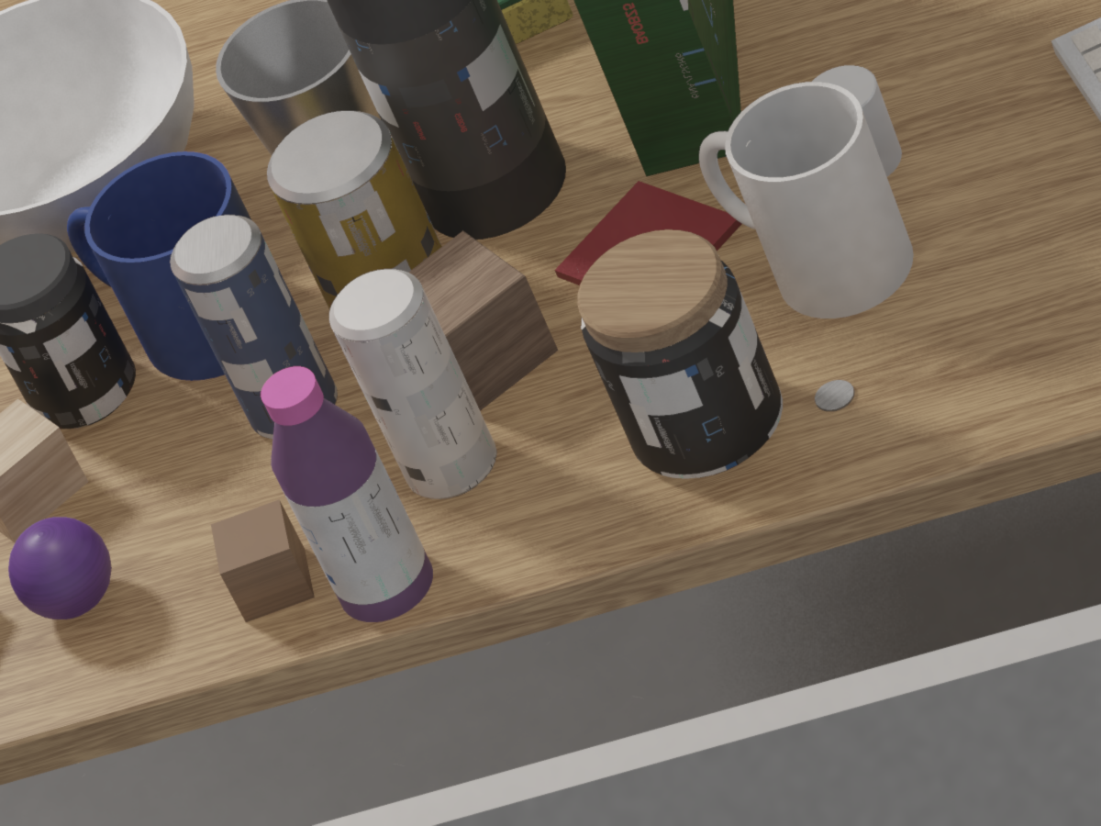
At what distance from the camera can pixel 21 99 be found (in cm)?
303.7

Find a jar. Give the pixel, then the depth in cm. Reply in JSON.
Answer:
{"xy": [678, 354], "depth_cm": 259.6}

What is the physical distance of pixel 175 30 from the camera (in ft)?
9.682

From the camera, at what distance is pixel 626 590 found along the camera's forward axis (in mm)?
2647

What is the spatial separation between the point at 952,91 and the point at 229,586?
20.04 inches

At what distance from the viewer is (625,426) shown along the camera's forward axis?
104.70 inches

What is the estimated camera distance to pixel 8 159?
3029mm

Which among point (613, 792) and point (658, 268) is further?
point (658, 268)

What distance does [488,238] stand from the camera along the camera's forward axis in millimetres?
2857

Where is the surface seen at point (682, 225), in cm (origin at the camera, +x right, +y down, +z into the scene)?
(7.5, -10.6, 280.4)

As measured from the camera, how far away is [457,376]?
2.675m

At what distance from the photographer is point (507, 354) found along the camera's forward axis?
9.020 feet

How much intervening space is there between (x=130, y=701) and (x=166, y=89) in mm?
472

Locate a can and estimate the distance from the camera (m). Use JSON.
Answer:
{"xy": [413, 384], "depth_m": 2.651}

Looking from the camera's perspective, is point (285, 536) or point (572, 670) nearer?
point (285, 536)

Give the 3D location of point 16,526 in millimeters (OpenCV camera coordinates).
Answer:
(-302, 64, 2798)

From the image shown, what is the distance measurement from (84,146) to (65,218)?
0.490 feet

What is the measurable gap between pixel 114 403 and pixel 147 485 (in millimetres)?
68

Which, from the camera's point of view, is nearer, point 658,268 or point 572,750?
point 658,268
